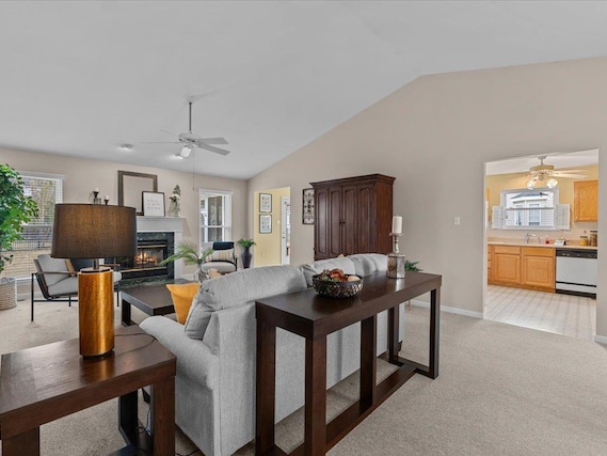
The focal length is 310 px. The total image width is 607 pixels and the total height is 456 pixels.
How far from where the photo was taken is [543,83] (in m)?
3.72

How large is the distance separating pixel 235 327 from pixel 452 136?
408 centimetres

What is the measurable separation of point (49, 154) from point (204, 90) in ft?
10.2

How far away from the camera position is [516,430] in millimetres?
1940

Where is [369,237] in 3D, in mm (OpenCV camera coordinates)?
(969, 144, 4666)

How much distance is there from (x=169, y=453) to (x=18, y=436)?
1.95 feet

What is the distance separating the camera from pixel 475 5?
2636 mm

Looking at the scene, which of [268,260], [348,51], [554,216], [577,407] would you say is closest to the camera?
[577,407]

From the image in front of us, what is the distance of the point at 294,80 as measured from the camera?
158 inches

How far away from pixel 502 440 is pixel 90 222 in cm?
248

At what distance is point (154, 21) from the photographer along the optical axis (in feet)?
8.69

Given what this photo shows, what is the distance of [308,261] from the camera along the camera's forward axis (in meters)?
6.32

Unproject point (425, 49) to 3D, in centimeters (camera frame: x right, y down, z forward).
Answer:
(137, -202, 360)

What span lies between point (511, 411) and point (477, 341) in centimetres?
129

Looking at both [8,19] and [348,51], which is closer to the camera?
[8,19]

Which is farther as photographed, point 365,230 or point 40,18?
point 365,230

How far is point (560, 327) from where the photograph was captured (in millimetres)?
3843

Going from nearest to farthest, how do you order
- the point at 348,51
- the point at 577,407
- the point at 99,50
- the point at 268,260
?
the point at 577,407 → the point at 99,50 → the point at 348,51 → the point at 268,260

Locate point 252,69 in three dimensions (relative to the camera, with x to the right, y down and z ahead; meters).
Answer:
(-0.61, -1.85, 3.63)

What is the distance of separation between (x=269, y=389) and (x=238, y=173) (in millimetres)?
5940

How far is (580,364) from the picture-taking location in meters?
2.86

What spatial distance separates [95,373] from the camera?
1.22 m
